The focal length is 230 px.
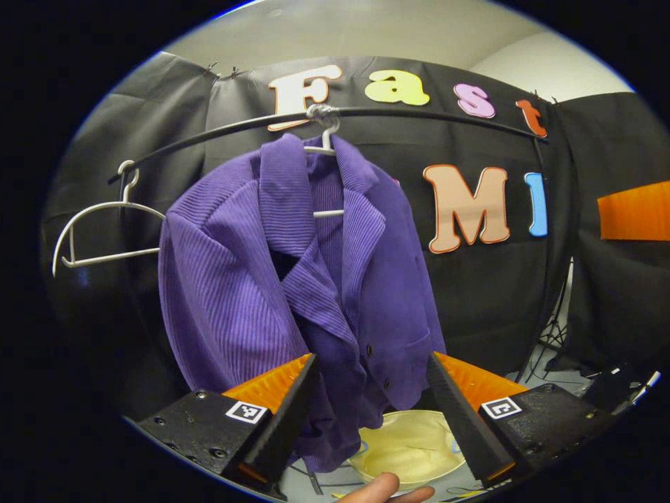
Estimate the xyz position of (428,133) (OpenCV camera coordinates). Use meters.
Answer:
(0.275, -0.428, 0.565)

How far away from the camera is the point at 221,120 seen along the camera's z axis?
597 mm

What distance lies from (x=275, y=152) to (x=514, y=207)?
751 mm

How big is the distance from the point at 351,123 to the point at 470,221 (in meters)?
0.506

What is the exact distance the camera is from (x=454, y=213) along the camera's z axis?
1.893ft

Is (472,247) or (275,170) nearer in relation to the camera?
(275,170)

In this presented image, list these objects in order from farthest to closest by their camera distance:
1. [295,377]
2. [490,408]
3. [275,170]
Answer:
[275,170]
[295,377]
[490,408]

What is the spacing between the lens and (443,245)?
1.944 feet

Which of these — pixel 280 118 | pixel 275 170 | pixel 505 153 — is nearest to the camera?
pixel 275 170

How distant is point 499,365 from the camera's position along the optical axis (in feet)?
1.996

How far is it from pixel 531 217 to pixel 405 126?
57.3cm

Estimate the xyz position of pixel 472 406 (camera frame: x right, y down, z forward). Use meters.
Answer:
(0.053, 0.074, 0.057)

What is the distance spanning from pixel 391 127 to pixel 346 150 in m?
0.447

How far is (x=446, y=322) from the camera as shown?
0.608 meters

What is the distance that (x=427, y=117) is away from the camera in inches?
10.56

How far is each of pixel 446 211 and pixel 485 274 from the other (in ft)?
0.885

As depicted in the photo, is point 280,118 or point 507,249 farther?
point 507,249

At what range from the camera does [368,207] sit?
247mm

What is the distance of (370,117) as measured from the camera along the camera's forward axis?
1.895 feet

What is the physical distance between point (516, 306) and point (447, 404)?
79.3cm

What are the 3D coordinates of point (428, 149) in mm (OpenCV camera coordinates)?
(270, -358, 569)

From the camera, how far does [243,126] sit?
0.825ft

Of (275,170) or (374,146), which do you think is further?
(374,146)
